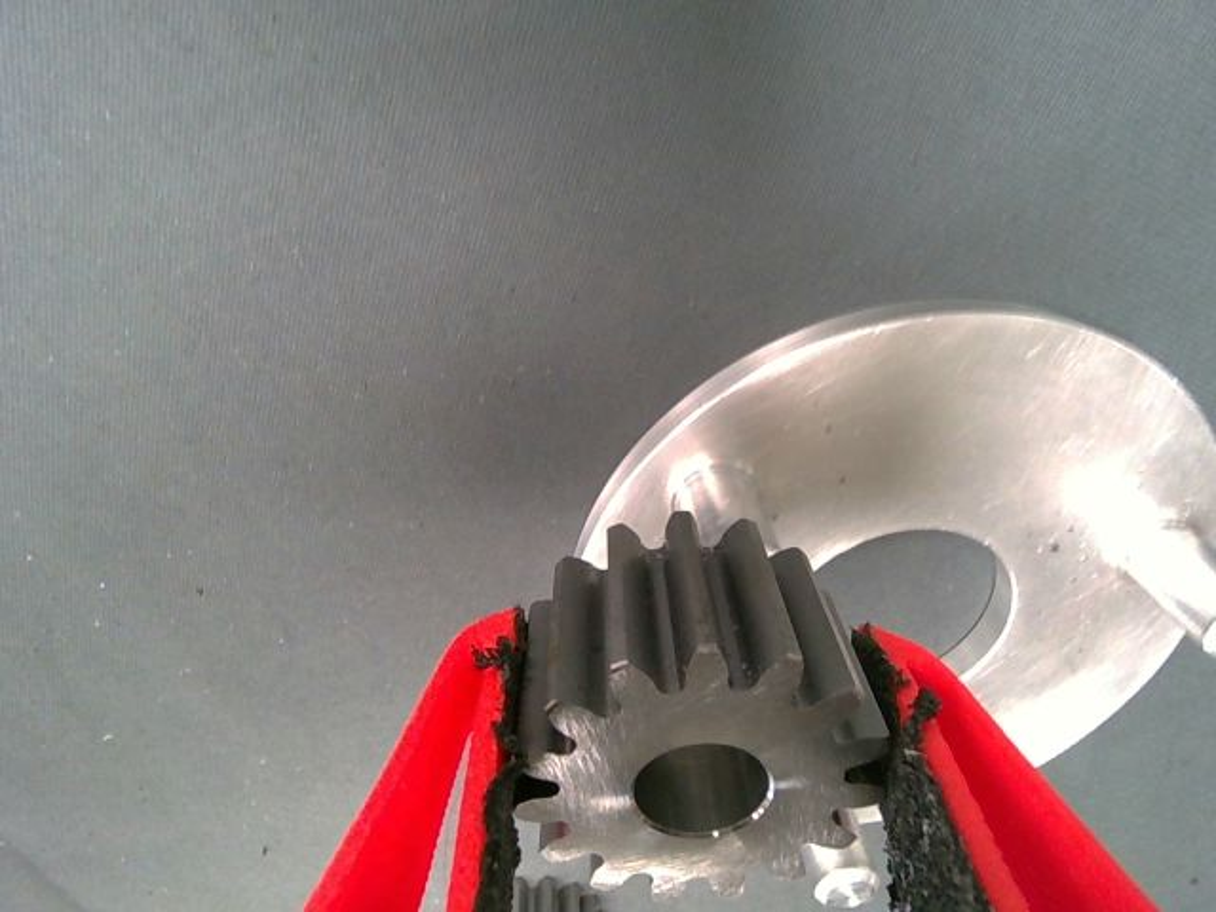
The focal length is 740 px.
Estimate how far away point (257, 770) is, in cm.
16.9
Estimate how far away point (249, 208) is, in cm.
10.9
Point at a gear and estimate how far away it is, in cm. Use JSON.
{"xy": [698, 713], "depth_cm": 7.4}
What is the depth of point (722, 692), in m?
0.073
